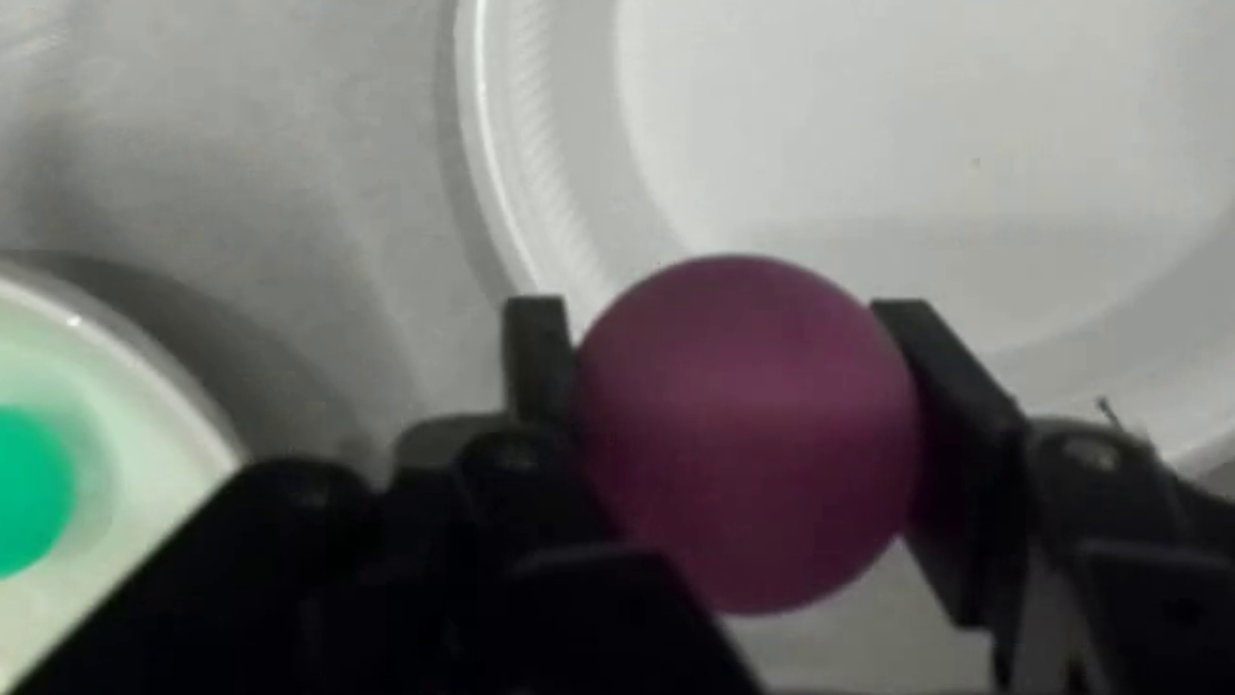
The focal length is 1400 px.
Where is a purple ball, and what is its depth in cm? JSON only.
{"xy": [746, 406], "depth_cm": 14.2}
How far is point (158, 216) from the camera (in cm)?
33.5
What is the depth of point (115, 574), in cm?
34.3
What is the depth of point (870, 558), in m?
0.147
